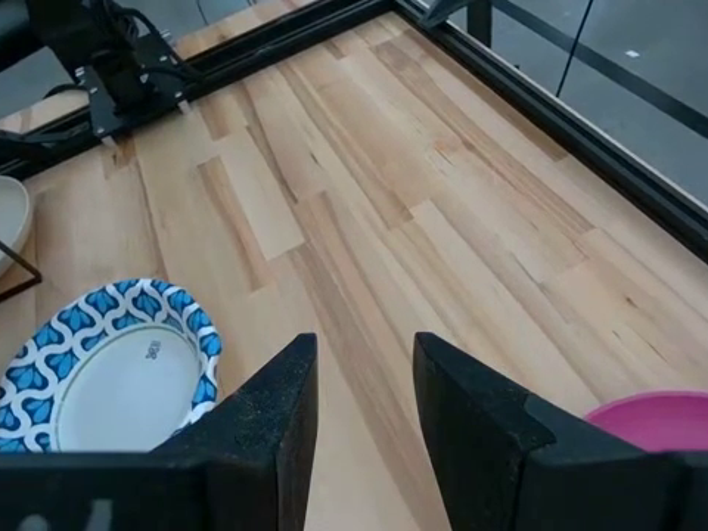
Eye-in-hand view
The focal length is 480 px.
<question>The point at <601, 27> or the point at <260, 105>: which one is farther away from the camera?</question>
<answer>point at <601, 27></answer>
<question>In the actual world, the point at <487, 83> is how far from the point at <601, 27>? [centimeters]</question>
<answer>179.8</answer>
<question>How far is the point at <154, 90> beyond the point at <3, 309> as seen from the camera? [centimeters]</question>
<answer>13.5</answer>
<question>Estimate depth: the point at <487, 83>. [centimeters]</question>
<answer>52.5</answer>
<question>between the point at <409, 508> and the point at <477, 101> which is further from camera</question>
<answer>point at <477, 101></answer>
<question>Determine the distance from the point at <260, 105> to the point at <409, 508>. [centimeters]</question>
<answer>47.7</answer>
